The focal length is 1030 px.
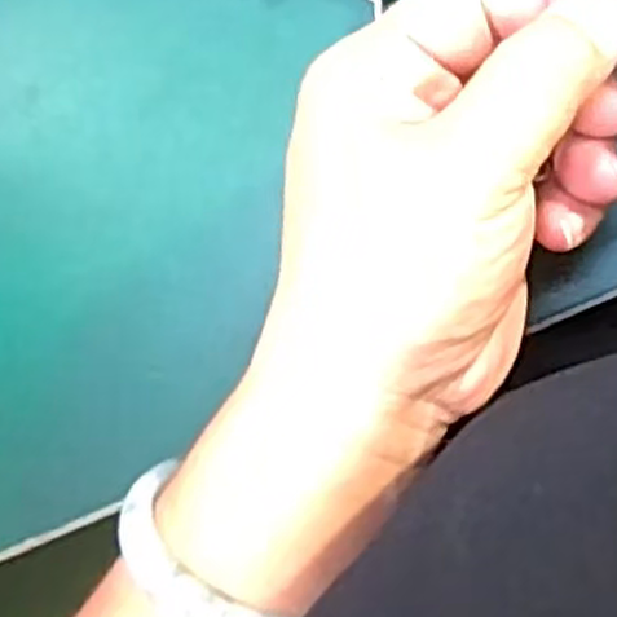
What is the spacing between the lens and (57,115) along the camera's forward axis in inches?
12.78

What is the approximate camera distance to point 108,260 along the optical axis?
1.060 feet

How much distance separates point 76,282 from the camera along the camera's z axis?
32.6cm

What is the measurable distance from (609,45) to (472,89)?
3.1cm

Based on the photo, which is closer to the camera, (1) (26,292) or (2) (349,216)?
(2) (349,216)

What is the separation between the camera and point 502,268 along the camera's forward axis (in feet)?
0.697

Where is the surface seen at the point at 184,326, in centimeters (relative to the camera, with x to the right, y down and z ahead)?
(-3.6, 0.5, 31.7)

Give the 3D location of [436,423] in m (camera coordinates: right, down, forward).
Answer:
(0.029, 0.026, 0.238)

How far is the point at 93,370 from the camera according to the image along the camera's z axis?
326 millimetres

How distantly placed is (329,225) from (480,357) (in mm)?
46

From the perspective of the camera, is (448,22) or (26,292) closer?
(448,22)

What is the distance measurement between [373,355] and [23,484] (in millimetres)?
156

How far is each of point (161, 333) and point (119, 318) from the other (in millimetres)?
14

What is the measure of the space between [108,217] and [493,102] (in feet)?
0.494

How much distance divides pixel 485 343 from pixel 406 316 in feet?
0.081

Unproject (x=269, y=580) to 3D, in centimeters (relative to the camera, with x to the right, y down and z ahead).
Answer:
(-0.7, 5.7, 23.3)

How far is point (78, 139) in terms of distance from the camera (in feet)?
1.059

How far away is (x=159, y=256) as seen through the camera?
319 millimetres

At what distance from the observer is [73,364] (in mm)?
328

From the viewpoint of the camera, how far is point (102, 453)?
1.069ft
